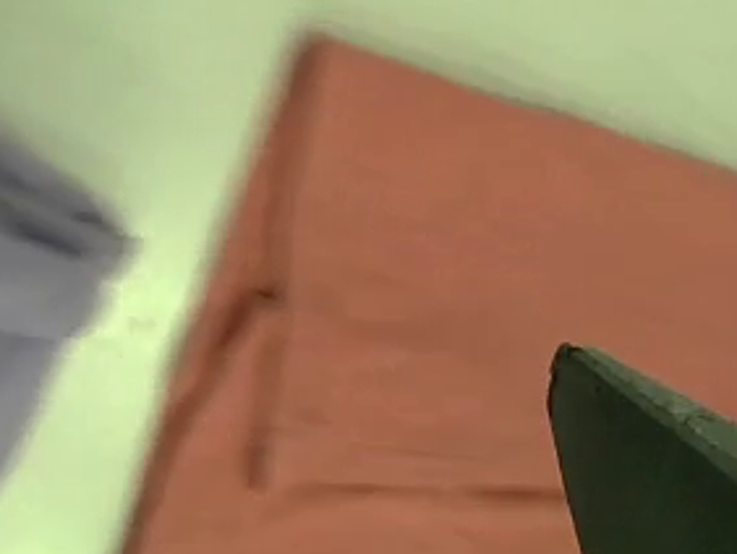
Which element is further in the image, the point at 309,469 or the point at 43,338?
the point at 309,469

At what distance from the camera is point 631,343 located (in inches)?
16.07

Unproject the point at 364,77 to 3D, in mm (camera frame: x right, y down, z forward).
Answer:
(-3, -64, 332)

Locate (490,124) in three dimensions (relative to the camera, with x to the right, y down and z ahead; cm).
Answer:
(3.9, -5.2, 35.7)

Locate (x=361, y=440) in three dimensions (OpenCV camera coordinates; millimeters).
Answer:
(-4, 56, 364)

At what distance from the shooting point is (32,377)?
296 millimetres

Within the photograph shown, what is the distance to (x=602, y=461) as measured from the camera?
133 mm

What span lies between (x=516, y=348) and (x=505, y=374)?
10mm

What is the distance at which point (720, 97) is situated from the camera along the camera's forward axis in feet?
1.316

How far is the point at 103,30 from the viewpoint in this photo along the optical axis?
0.959ft

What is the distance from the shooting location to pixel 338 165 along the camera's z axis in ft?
1.097

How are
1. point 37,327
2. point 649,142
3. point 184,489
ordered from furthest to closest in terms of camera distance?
1. point 649,142
2. point 184,489
3. point 37,327

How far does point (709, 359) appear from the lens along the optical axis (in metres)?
0.424

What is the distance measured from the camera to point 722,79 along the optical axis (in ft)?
1.311

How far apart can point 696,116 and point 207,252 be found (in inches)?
7.66

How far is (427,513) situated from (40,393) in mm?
149

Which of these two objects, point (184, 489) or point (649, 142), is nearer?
point (184, 489)

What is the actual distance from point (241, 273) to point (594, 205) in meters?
0.136

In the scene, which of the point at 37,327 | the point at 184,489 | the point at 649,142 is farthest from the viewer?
the point at 649,142

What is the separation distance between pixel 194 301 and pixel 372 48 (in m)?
0.098

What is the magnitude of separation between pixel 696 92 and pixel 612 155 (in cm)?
4.3

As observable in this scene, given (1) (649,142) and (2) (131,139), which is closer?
(2) (131,139)

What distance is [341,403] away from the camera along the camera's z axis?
1.172ft
